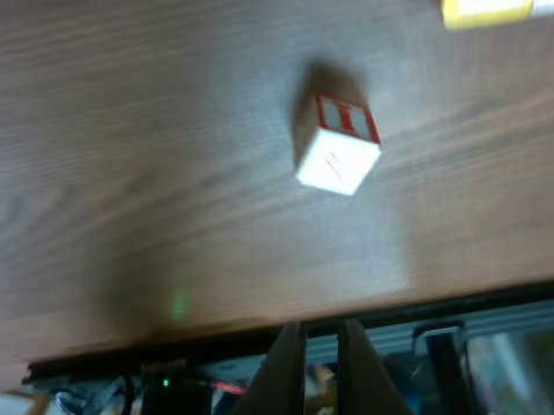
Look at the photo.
Query: Let me know the depth of the white block located at (336,130). Use centimetres. A rough figure will do. Leave out the unit.
Result: 16
Query: how wide the white block located at (336,130) is? Use centimetres. A rough figure will do. Leave out the unit.
Result: 4
